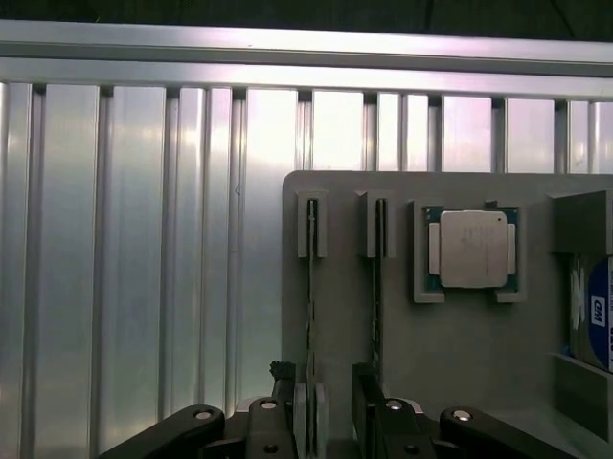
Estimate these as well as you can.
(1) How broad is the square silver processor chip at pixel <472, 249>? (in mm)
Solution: 38 millimetres
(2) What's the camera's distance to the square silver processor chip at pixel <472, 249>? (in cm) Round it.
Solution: 21 centimetres
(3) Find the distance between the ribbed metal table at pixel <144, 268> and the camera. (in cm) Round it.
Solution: 22 centimetres
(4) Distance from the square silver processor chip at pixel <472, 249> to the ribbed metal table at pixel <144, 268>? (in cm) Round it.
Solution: 19 centimetres
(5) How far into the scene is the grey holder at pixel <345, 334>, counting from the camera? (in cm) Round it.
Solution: 22 centimetres
